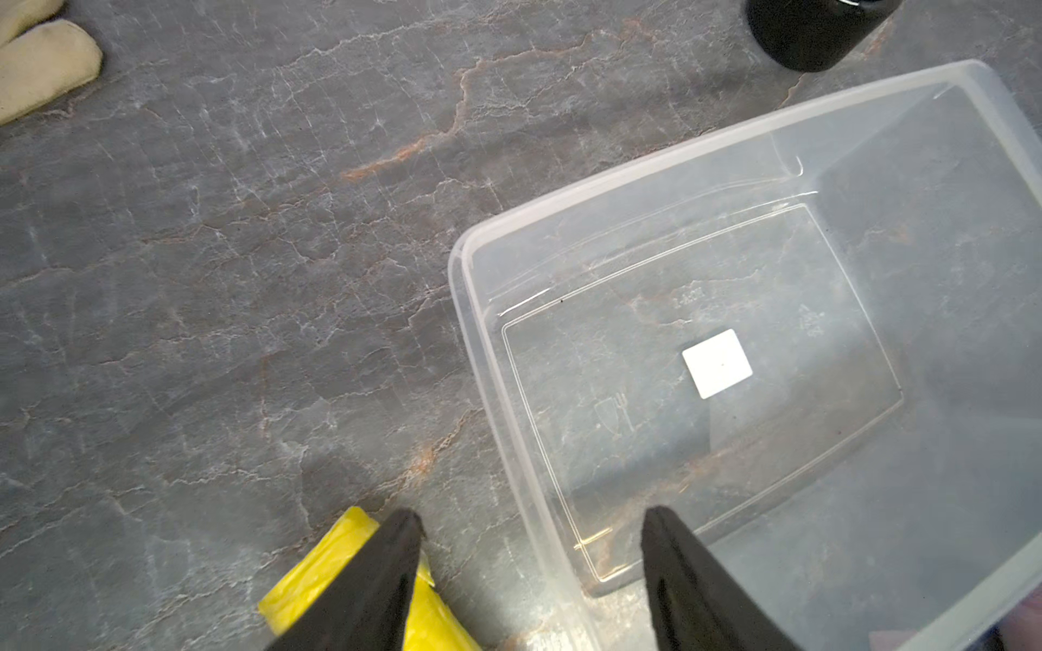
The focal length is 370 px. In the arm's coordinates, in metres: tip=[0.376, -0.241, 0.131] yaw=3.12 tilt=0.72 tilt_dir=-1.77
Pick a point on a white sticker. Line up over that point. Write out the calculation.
White sticker: pixel (718, 364)
Spot straight below the gripper: (492, 466)
Gap right in the image ~ 0.144 m
Gap up in the image ~ 0.056 m
Image right, in the arm's axes = (cos(yaw), sin(yaw)) = (cos(3.12), sin(3.12)) = (-1.000, 0.022)
Image up, in the arm's axes = (-sin(yaw), cos(yaw)) = (-0.022, -1.000)
Move = gap right * image right + gap up * image up = 0.144 * (-1.000, 0.022) + 0.056 * (-0.022, -1.000) = (-0.145, -0.053) m
New position = tip + move = (0.376, -0.241) + (-0.145, -0.053) = (0.231, -0.294) m
Length of the move = sqrt((-0.145)**2 + (-0.053)**2) = 0.154 m
Already lined up (within 0.02 m)? 0.154 >= 0.02, so no
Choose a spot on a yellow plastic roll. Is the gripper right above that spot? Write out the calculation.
Yellow plastic roll: pixel (436, 618)
Spot straight below the gripper: (492, 466)
Gap right in the image ~ -0.026 m
Gap up in the image ~ -0.054 m
Image right, in the arm's axes = (cos(yaw), sin(yaw)) = (cos(3.12), sin(3.12)) = (-1.000, 0.022)
Image up, in the arm's axes = (-sin(yaw), cos(yaw)) = (-0.022, -1.000)
Move = gap right * image right + gap up * image up = -0.026 * (-1.000, 0.022) + (-0.054) * (-0.022, -1.000) = (0.027, 0.053) m
New position = tip + move = (0.376, -0.241) + (0.027, 0.053) = (0.403, -0.188) m
Length of the move = sqrt(0.027**2 + 0.053**2) = 0.059 m
Lined up (within 0.02 m)? 0.059 >= 0.02, so no
